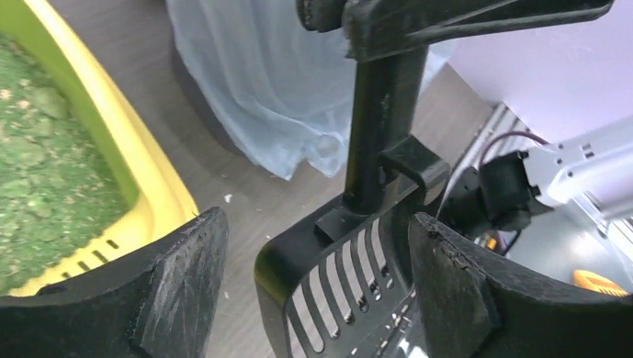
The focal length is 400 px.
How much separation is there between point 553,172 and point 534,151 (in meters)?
0.04

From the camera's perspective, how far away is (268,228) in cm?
45.8

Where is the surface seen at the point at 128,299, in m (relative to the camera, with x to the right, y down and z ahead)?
(-0.035, 0.022, 0.074)

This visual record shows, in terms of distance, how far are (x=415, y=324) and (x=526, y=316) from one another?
46.2 cm

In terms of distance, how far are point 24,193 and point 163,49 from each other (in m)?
0.23

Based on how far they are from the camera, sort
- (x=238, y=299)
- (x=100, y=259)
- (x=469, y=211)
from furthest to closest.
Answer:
(x=469, y=211) → (x=238, y=299) → (x=100, y=259)

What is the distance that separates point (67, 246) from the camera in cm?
35.8

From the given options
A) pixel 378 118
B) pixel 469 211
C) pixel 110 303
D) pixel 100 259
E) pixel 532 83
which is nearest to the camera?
pixel 110 303

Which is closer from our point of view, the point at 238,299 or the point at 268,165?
the point at 268,165

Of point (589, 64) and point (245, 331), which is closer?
point (245, 331)

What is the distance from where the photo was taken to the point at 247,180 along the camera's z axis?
0.47 meters

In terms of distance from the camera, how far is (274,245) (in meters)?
0.14

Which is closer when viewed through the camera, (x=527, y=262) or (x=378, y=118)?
(x=378, y=118)

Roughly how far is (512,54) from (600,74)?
14.1 centimetres

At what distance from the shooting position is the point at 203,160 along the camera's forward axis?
0.46 meters

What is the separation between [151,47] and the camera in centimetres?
48.6

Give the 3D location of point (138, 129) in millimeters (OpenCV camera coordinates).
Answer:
(-146, -40, 326)

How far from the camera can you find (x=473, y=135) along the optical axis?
2.255 feet

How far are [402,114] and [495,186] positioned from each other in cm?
40.8

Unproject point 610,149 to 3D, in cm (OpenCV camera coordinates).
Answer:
(30.0, -3.0, 39.5)

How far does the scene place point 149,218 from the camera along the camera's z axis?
314 mm

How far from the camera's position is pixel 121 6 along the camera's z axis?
0.49 metres

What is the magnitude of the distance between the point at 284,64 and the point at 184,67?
23.8 cm
